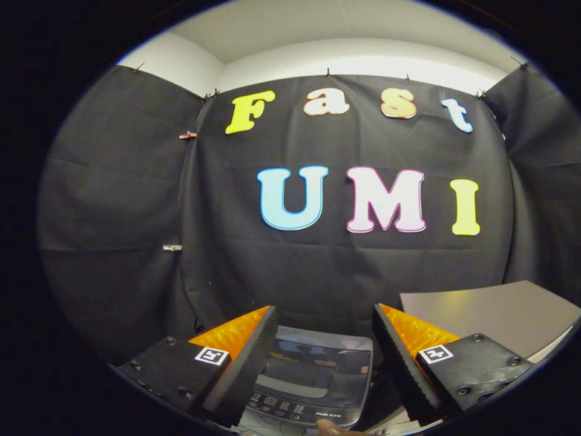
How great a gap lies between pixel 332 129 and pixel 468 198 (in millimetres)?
768

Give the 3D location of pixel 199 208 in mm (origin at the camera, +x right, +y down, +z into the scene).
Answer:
(-503, -66, 1008)

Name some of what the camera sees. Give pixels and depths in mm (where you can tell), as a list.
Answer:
- black cloth wall (310, 272): 813 mm
- washing machine (313, 378)
- control panel (292, 408)
- grey table (498, 312)

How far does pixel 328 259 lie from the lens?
799mm

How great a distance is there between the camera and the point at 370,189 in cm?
78.3

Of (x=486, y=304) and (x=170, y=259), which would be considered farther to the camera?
(x=170, y=259)

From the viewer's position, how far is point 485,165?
0.602 meters

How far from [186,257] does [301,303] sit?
666 mm

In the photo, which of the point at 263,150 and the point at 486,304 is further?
the point at 263,150

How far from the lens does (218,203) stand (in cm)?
97.0

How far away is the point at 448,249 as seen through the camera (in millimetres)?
655

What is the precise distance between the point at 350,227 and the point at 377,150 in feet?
1.404

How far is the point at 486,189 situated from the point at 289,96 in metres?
1.218

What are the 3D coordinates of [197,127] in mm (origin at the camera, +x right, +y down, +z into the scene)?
(-670, -704, 1122)

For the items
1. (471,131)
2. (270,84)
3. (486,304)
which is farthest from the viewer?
(270,84)

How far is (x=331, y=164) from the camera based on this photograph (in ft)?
2.761

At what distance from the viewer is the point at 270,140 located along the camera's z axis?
941mm

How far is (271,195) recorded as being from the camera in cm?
89.6
